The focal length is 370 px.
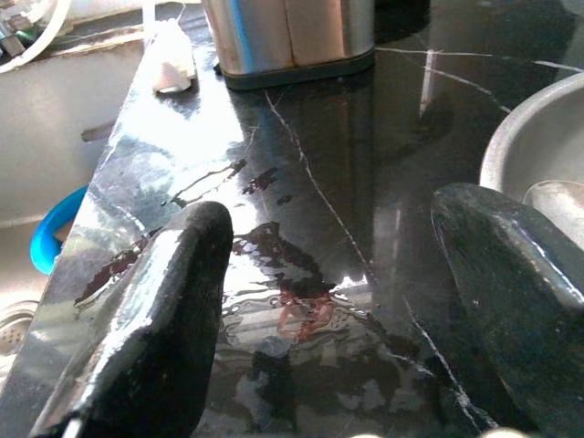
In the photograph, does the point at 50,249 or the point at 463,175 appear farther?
the point at 50,249

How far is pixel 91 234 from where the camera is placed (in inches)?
7.06

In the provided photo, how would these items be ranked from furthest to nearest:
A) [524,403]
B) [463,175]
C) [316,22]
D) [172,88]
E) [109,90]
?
[109,90]
[172,88]
[316,22]
[463,175]
[524,403]

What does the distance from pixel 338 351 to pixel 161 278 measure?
7.7cm

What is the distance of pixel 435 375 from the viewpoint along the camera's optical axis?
0.353ft

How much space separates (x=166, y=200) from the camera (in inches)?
7.55

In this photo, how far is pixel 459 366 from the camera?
0.11 meters

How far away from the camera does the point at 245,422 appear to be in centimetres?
10.7

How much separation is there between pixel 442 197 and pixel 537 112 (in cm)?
7.7

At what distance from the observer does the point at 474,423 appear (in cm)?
9.6

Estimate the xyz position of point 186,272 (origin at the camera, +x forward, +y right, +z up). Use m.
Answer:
(0.064, -0.019, -0.010)

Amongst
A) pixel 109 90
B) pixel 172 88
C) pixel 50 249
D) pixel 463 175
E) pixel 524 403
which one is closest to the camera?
pixel 524 403

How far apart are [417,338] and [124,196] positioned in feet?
0.55

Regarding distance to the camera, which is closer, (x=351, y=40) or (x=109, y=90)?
(x=351, y=40)

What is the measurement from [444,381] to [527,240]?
0.06m

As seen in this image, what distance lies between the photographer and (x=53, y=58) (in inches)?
15.53

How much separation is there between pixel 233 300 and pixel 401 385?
6.6 centimetres

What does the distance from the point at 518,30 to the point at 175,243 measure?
1.055 feet

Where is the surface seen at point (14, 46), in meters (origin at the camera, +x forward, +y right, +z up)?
(0.378, -0.297, 0.178)

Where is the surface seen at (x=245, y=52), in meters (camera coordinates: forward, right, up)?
(0.236, -0.031, 0.107)

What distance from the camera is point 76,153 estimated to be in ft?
1.55

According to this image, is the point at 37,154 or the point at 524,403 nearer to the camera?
the point at 524,403

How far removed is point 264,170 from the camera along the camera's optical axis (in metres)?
0.20
